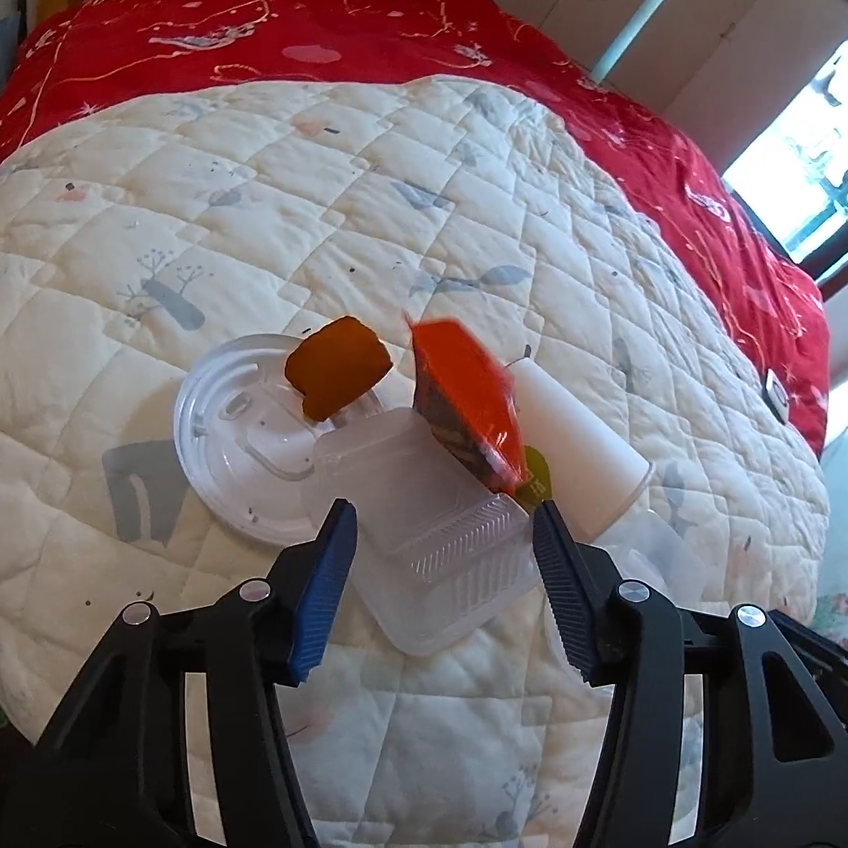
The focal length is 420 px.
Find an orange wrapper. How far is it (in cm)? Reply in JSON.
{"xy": [466, 399], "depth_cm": 11.5}
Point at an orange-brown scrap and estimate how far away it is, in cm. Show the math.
Pixel: (337, 366)
Edges: (297, 393), (377, 336)
Size in the image = √((377 − 297)² + (393 − 336)²) = 98 px
Physical size ≈ 4.3 cm
Distance = focal length × physical size ÷ size in the image = 420 × 4.3 ÷ 98 = 18.4 cm
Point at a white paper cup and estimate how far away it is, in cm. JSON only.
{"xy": [578, 454], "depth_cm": 16.9}
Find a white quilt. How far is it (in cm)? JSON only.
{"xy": [306, 189], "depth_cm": 25.4}
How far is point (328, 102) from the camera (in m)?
0.315
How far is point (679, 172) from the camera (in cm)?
83.1
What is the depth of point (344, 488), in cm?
12.5
